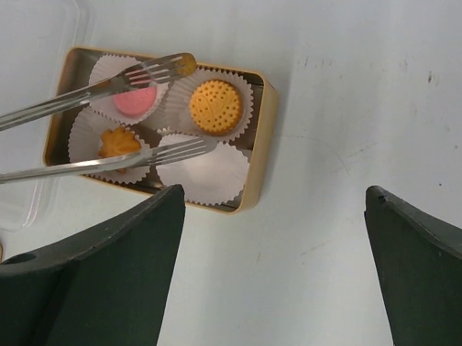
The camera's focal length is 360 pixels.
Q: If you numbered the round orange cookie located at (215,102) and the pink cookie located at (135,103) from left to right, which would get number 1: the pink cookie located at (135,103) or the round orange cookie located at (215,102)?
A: The pink cookie
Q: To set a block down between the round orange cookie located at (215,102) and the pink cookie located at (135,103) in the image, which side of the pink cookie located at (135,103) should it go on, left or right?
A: Right
